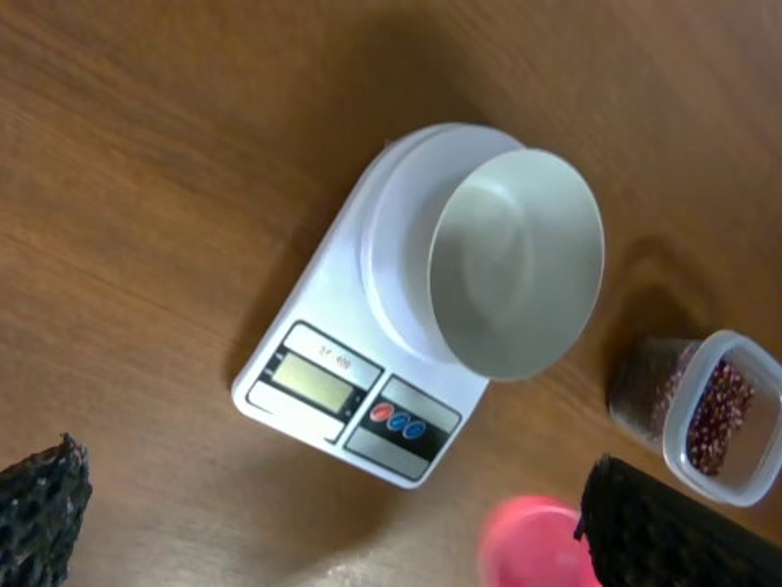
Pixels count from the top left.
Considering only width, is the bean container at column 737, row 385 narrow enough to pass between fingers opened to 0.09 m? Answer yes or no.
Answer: no
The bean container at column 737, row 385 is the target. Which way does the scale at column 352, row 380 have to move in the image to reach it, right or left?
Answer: right
